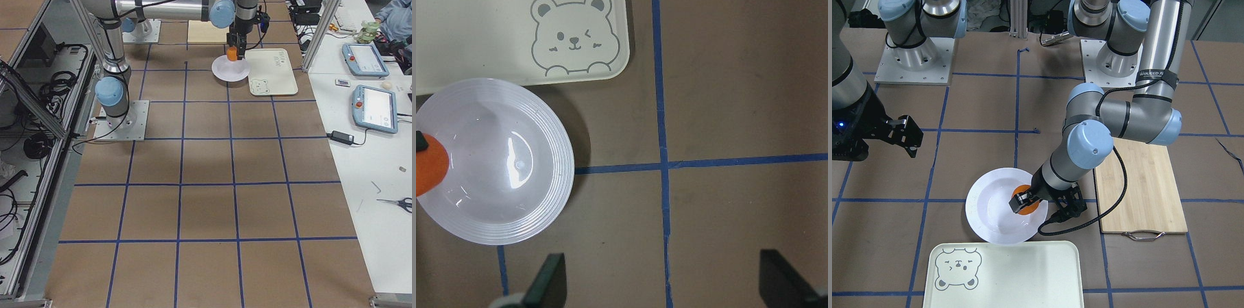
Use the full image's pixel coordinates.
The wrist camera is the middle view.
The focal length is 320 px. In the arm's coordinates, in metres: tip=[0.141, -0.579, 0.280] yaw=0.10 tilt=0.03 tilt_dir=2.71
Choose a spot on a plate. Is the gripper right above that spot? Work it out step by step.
Plate: at (505, 184)
Where the gripper would land: (651, 166)
Offset right in the picture ≈ -0.205 m
Offset up in the picture ≈ -0.023 m
Picture right, in the arm's axes = (cos(yaw), sin(yaw)) = (cos(0.10), sin(0.10)) = (0.995, 0.100)
Picture up, in the arm's axes = (-sin(yaw), cos(yaw)) = (-0.100, 0.995)
Move = offset right × picture right + offset up × picture up = -0.205 × (0.995, 0.100) + (-0.023) × (-0.100, 0.995) = (-0.202, -0.043) m
Target = tip + move = (0.141, -0.579) + (-0.202, -0.043) = (-0.061, -0.622) m
Distance to move = √((-0.202)² + (-0.043)²) = 0.207 m
Lined up (within 0.02 m)? 0.207 ≥ 0.02, so no
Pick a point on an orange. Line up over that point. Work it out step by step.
Orange: at (429, 165)
Where the gripper would land: (651, 166)
Offset right in the picture ≈ -0.251 m
Offset up in the picture ≈ 0.019 m
Picture right, in the arm's axes = (cos(yaw), sin(yaw)) = (cos(0.10), sin(0.10)) = (0.995, 0.100)
Picture up, in the arm's axes = (-sin(yaw), cos(yaw)) = (-0.100, 0.995)
Move = offset right × picture right + offset up × picture up = -0.251 × (0.995, 0.100) + 0.019 × (-0.100, 0.995) = (-0.252, -0.006) m
Target = tip + move = (0.141, -0.579) + (-0.252, -0.006) = (-0.111, -0.585) m
Distance to move = √((-0.252)² + (-0.006)²) = 0.252 m
Lined up before moving (within 0.02 m)? 0.252 ≥ 0.02, so no
